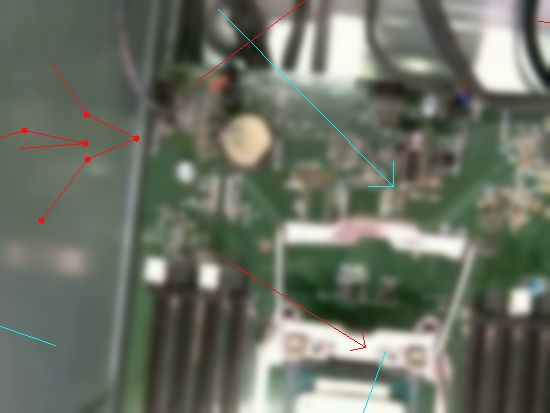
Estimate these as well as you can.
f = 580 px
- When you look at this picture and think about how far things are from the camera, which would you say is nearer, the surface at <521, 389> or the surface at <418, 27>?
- the surface at <521, 389>
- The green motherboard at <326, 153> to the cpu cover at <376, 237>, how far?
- 0.040 meters
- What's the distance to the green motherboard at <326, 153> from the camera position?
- 0.231 meters
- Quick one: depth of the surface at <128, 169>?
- 0.227 meters
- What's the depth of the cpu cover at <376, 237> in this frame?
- 0.220 meters
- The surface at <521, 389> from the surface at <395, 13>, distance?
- 0.162 meters
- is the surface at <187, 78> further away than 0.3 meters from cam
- no
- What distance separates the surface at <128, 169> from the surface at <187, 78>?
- 0.046 meters
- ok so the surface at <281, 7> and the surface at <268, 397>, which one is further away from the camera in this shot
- the surface at <281, 7>
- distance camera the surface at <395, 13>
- 0.247 meters
